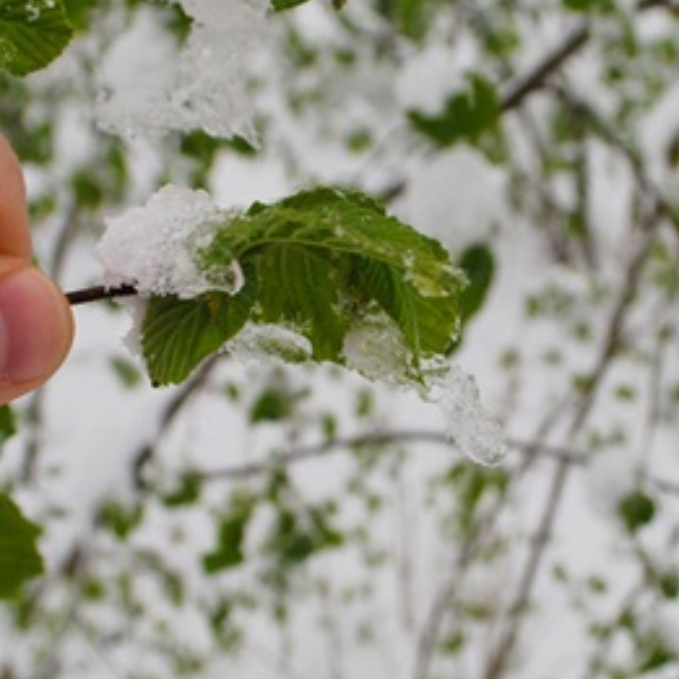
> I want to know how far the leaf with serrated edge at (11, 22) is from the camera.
9.4 inches
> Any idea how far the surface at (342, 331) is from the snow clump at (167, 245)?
1.1 inches
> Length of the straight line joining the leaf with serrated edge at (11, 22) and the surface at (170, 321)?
2.1 inches
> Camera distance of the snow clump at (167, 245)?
8.8 inches
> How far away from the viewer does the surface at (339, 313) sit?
9.0 inches
